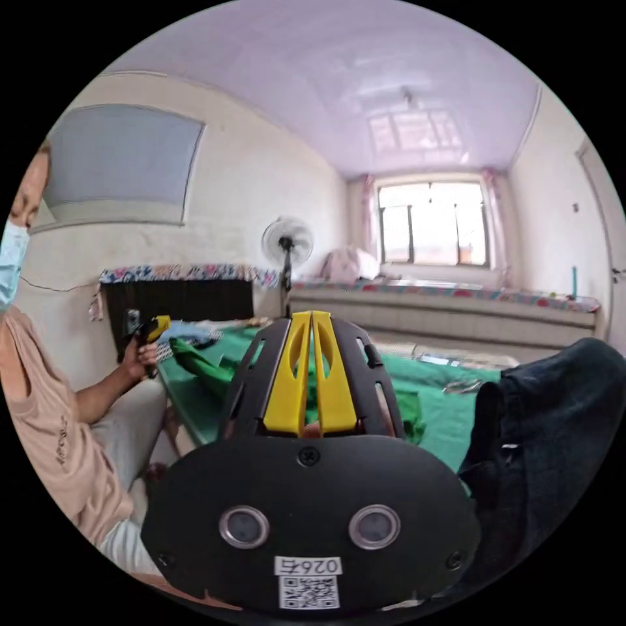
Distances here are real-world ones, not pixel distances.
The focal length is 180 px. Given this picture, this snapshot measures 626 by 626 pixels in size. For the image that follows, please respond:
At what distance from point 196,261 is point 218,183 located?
90.1 centimetres

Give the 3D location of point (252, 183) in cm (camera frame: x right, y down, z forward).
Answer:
(-75.1, -162.4, 182.7)

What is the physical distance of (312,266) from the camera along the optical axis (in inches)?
114.58

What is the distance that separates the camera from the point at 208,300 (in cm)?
153.9

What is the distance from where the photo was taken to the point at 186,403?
0.478 m

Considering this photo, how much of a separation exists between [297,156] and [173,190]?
2.126 m

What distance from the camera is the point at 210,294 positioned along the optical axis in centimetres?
153.9

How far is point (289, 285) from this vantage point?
195.5 cm

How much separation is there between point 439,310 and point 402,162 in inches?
139.10

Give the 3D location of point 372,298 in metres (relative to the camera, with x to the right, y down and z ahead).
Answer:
(0.597, -0.186, 1.785)

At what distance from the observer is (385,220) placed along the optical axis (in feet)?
11.651

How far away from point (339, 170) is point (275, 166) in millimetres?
1926

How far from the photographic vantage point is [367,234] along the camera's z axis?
3582mm

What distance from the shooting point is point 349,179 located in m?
3.530

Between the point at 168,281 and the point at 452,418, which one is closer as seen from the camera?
the point at 452,418

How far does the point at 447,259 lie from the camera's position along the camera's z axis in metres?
3.019

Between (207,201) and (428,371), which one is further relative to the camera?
(207,201)

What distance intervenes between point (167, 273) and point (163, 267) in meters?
0.063

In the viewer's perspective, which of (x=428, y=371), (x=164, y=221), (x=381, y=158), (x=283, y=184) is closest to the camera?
(x=428, y=371)

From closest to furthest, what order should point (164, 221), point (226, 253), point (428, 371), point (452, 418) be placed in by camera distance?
point (452, 418)
point (428, 371)
point (164, 221)
point (226, 253)

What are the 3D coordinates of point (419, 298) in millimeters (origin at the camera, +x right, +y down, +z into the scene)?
(983, -170, 1528)

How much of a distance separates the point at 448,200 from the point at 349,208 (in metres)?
2.208

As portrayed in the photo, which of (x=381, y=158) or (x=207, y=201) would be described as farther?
(x=381, y=158)
